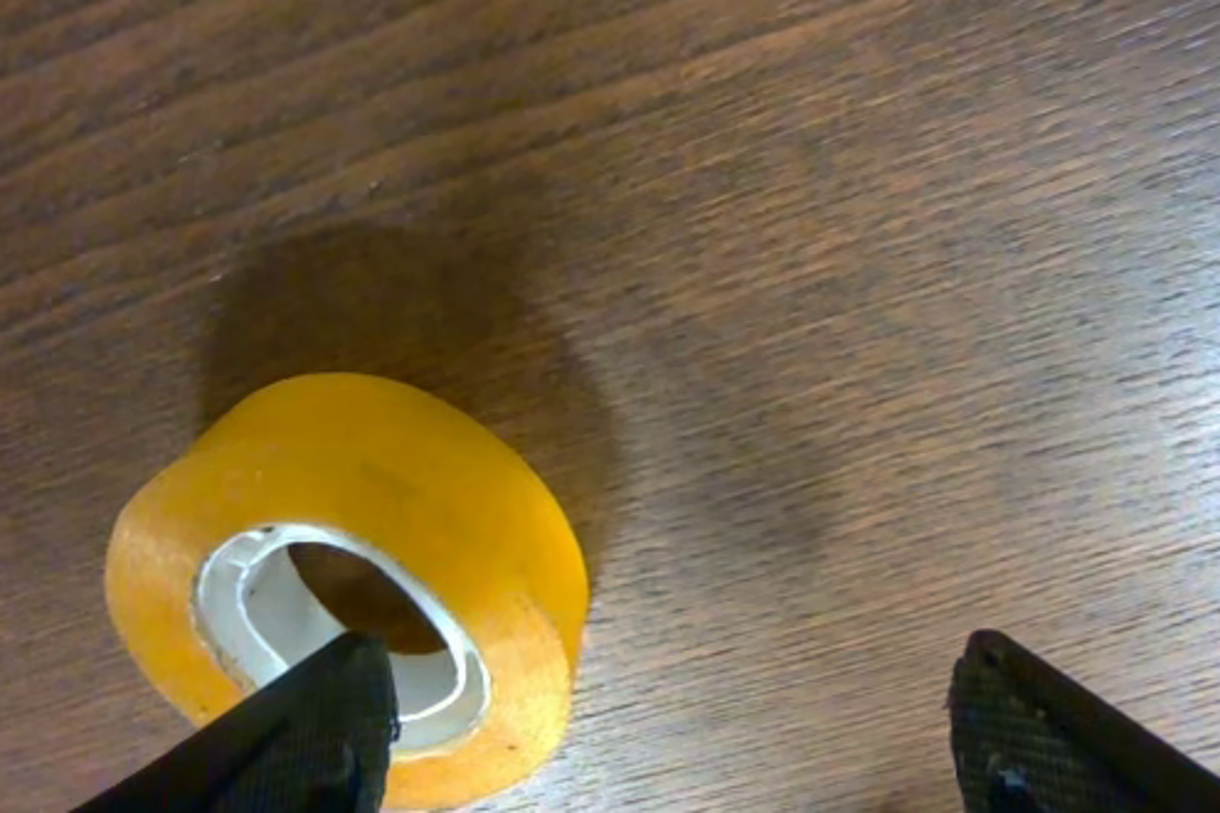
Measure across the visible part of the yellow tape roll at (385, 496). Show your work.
True span ≈ 5.2 cm
Edges: (144, 486), (574, 671)
Apparent span = √((574 − 144)² + (671 − 486)²) = 468 px
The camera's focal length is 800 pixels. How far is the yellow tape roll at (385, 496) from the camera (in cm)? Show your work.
Distance from the camera = focal length × true span / apparent span = 800 × 5.2 / 468 = 8.9 cm
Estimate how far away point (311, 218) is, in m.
0.093
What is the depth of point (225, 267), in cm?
9.5
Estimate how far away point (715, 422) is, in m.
0.103
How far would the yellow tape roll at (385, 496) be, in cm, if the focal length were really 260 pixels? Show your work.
Distance from the camera = focal length × true span / apparent span = 260 × 5.2 / 468 = 2.9 cm
